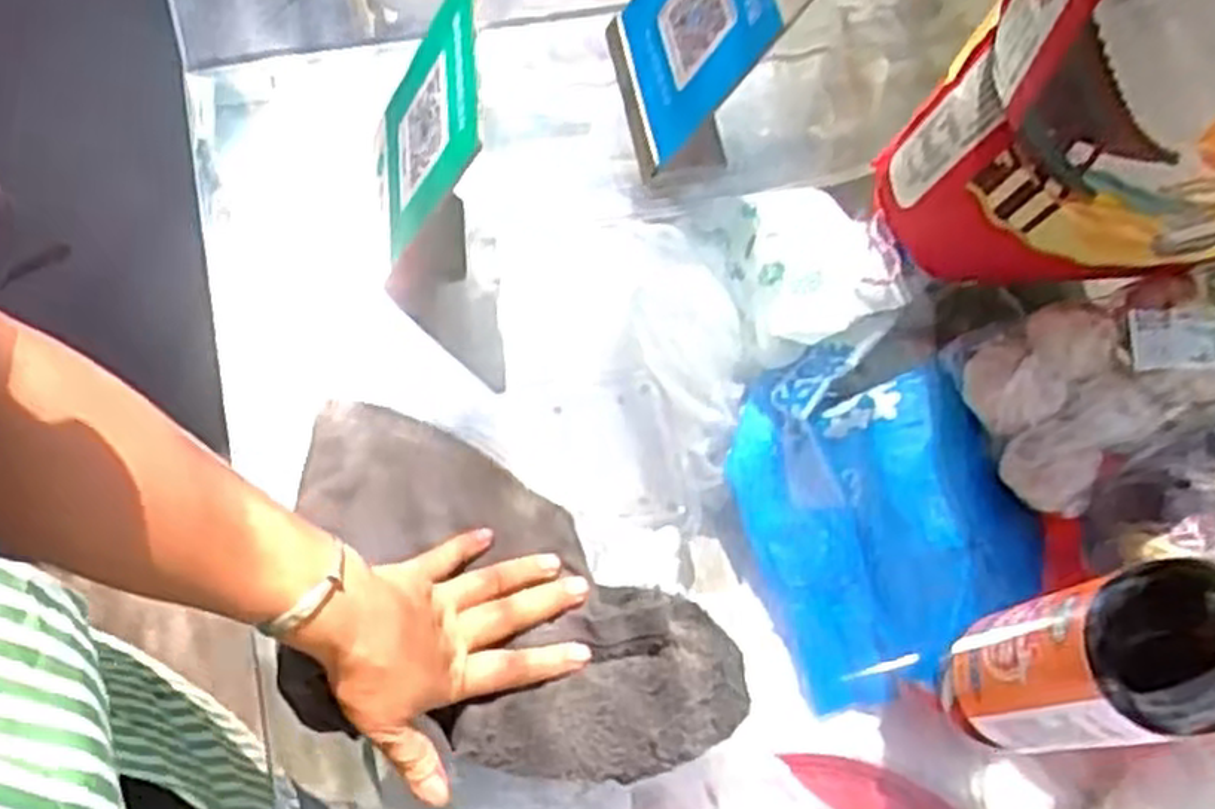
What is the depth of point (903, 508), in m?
0.644
